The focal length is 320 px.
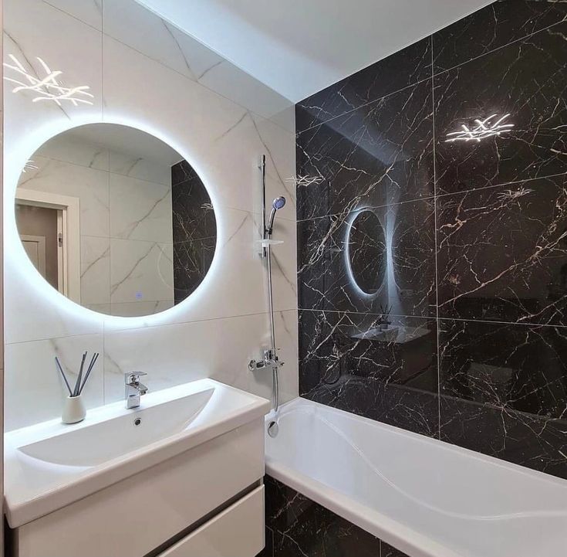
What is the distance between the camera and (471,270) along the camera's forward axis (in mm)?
1619

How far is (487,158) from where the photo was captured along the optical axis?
1564mm

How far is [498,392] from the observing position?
1.55m

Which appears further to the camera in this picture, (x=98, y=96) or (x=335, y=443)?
(x=335, y=443)

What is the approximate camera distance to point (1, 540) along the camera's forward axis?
2.37ft

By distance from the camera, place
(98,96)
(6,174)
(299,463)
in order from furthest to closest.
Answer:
(299,463)
(98,96)
(6,174)

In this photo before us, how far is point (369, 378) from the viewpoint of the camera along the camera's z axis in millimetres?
2008

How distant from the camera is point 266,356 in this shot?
6.76 ft

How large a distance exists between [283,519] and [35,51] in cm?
211

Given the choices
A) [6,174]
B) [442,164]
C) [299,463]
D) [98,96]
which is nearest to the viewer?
[6,174]

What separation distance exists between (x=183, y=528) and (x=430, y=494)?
1274 mm

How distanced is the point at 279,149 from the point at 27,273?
164 cm

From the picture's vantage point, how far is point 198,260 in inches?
67.6

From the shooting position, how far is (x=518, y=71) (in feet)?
4.88

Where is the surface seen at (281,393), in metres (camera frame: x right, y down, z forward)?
(-0.02, 0.79, 2.21)

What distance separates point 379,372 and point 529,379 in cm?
74

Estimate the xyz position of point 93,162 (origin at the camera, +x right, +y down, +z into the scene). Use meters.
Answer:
(-0.80, -0.49, 1.35)

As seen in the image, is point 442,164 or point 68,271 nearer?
point 68,271

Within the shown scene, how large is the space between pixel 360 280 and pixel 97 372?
1.49 meters

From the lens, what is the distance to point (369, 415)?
2018mm

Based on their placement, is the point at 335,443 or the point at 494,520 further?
the point at 335,443

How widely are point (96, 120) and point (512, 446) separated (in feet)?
7.82

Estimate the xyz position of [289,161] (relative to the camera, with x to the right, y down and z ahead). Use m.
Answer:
(0.04, -0.84, 2.31)
